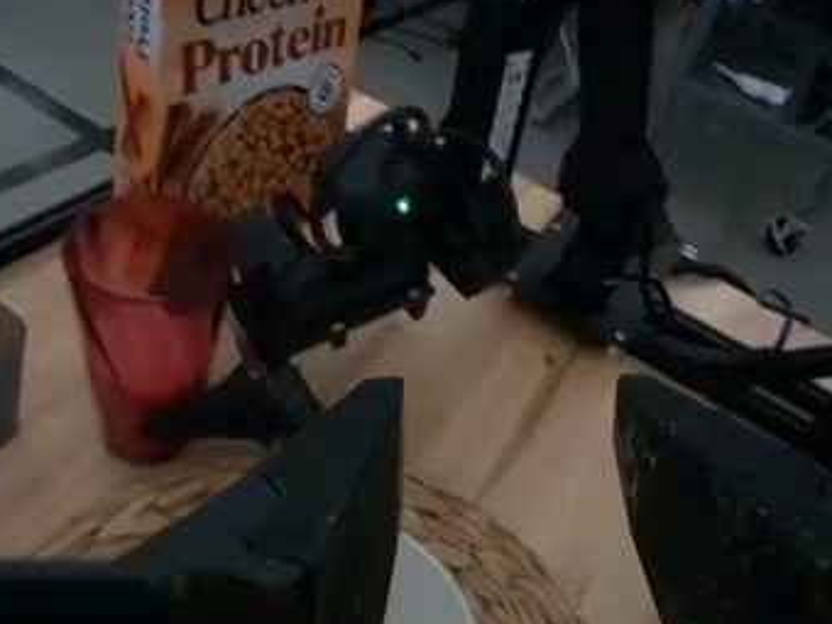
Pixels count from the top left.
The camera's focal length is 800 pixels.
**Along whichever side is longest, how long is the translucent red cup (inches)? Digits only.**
6.6

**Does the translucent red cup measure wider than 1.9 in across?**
yep

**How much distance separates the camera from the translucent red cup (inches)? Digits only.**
18.5

